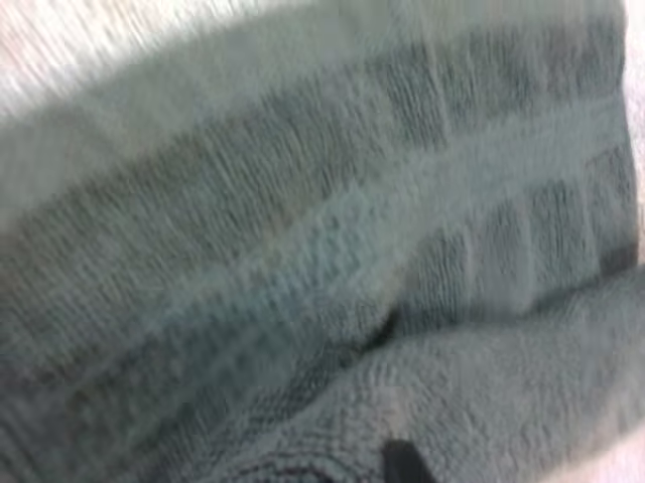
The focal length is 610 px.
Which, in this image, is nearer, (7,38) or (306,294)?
(7,38)

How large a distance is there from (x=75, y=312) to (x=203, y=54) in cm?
4.5

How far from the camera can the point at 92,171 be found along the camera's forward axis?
9.0 centimetres

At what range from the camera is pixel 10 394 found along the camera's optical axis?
0.087m

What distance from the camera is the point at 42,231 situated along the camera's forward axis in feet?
0.283

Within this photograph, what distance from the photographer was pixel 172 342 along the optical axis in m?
0.100

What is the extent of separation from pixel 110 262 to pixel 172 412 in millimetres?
27

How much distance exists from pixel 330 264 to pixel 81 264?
0.149ft

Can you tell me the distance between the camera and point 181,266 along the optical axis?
0.326 feet

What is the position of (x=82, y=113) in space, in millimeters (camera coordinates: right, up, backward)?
(-37, 20, -89)

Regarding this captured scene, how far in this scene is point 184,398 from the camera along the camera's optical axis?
102 millimetres

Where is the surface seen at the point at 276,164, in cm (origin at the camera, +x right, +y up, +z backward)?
(-1.1, 1.6, -10.9)

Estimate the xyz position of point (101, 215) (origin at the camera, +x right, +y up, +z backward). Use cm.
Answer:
(-3.5, 0.5, -9.1)

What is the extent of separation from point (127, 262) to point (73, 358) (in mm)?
16

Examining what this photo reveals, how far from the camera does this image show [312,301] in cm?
11.6

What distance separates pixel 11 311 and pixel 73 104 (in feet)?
0.100

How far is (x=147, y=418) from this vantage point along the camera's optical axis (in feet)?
0.324

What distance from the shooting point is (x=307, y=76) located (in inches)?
4.40

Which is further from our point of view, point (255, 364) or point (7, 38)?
point (255, 364)

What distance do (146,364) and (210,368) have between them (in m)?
0.011
